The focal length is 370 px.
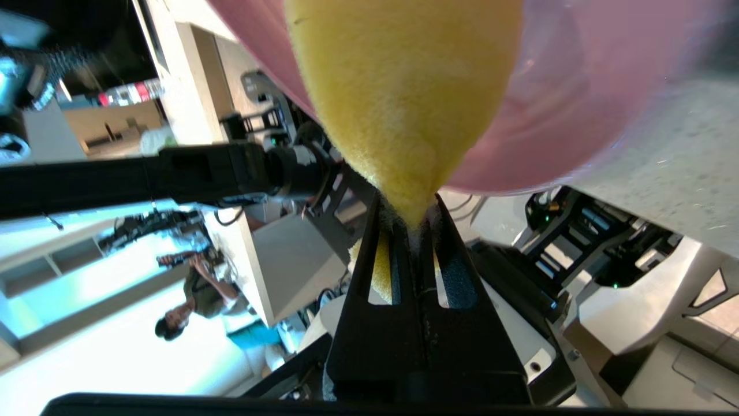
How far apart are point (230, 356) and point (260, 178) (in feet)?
13.549

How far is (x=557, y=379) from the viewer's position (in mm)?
407

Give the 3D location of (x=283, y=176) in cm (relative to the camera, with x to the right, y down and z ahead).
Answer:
(-12.4, -4.5, 54.1)

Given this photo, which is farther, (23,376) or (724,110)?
(23,376)

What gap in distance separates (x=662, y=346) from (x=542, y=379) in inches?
38.00

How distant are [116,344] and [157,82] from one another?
10.406 ft

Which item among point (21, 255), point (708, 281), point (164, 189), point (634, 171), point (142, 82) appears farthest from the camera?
point (21, 255)

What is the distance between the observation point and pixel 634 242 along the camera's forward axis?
3.296 feet

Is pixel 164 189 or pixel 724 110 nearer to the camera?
pixel 724 110

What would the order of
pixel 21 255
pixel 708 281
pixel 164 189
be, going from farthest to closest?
pixel 21 255 → pixel 708 281 → pixel 164 189

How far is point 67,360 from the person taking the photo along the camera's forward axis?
3215mm

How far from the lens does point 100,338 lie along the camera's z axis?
332.8cm

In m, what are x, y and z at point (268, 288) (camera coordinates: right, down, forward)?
(-0.471, 0.377, 1.734)

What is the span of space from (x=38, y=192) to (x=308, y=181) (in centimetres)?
31.4

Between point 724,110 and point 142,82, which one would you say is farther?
point 142,82

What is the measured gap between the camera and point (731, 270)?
2.522 ft

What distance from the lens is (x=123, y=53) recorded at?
110.3cm

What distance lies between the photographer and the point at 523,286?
53.2 centimetres

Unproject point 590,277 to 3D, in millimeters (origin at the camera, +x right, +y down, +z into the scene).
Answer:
(641, 201, 1064)

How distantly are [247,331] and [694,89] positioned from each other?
12.419 ft

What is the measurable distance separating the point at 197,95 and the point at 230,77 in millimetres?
2130

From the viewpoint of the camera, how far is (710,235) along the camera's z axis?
23.6 cm

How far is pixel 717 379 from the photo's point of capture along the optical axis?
3.275 feet
